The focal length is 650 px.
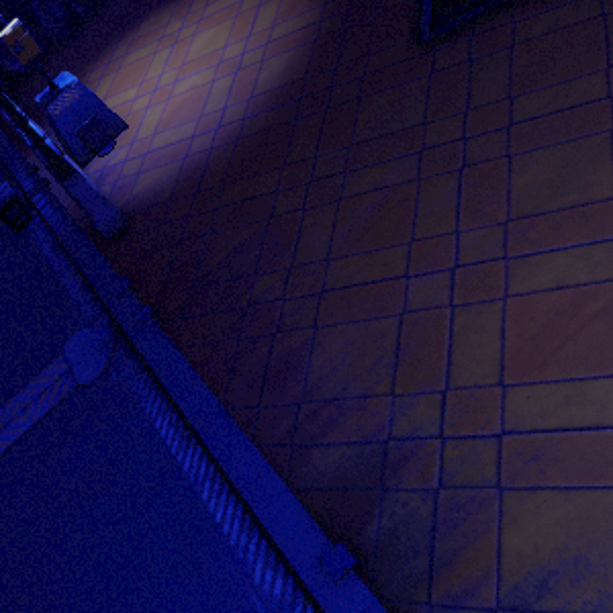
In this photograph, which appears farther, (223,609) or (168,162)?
(168,162)

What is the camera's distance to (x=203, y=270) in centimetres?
795

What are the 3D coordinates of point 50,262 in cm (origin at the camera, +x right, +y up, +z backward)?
(-398, 64, -999)

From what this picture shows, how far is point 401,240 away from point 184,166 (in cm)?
414

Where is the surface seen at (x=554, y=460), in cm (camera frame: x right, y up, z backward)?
(174, -113, -473)

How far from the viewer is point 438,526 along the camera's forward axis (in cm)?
473

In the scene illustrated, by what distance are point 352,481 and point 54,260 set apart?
6.70 m

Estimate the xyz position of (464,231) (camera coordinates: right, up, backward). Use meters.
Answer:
(1.45, 0.64, -6.53)

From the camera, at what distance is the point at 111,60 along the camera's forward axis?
535 inches

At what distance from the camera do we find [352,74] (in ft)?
30.1

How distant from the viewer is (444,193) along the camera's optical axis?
700 centimetres

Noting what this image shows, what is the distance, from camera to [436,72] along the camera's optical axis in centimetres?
836

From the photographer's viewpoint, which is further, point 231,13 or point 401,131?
point 231,13

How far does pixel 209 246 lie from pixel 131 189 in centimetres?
250

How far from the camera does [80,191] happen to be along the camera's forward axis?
29.1 feet

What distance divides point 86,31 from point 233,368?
11.7 m

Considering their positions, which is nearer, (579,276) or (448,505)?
(448,505)

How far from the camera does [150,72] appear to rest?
1231 cm

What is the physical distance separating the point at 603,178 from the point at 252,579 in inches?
181

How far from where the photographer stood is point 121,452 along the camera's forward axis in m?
6.74

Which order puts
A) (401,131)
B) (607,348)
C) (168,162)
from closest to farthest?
1. (607,348)
2. (401,131)
3. (168,162)

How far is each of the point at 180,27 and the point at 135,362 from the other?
25.5 ft

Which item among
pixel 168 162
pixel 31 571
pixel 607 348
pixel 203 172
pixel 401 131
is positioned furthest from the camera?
pixel 168 162
